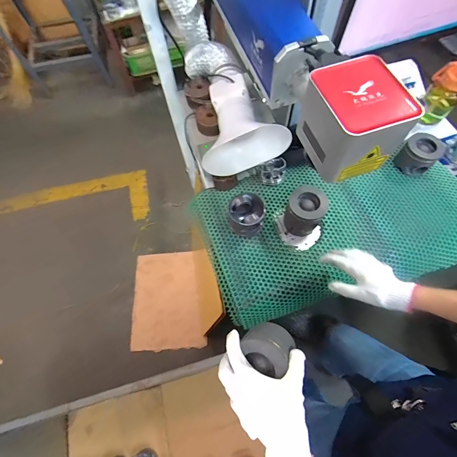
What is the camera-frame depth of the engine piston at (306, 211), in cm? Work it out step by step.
Edges: (304, 185), (304, 236)
Real size parallel to the image plane: about 12.4 cm
Size in pixels = 236 - 185 = 51 px
Focal length: about 270 px
Distance = focal length * real size / size in pixels = 270 * 12.4 / 51 = 65.6 cm
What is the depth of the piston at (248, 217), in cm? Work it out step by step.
Edges: (246, 192), (246, 237)
Real size parallel to the image plane: about 11.1 cm
Size in pixels = 237 - 192 = 45 px
Distance = focal length * real size / size in pixels = 270 * 11.1 / 45 = 66.6 cm
